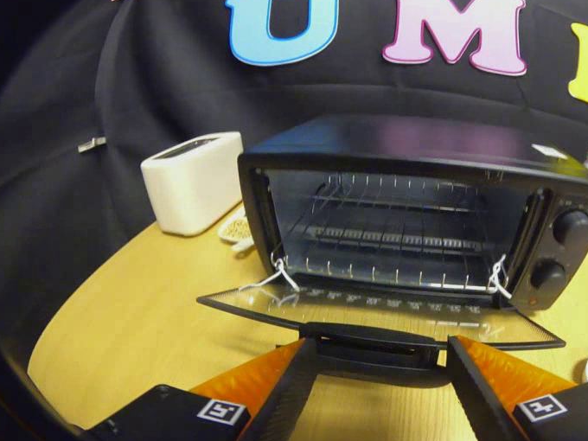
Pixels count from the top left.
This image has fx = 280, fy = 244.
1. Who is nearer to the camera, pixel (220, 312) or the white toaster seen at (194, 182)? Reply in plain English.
Comparing pixel (220, 312) with the white toaster seen at (194, 182), the nearer to the camera is pixel (220, 312).
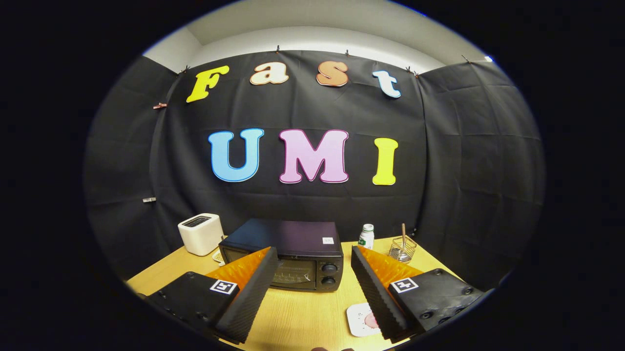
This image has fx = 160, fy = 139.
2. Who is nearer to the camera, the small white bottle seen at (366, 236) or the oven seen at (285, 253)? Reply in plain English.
Comparing the small white bottle seen at (366, 236) with the oven seen at (285, 253), the nearer to the camera is the oven.
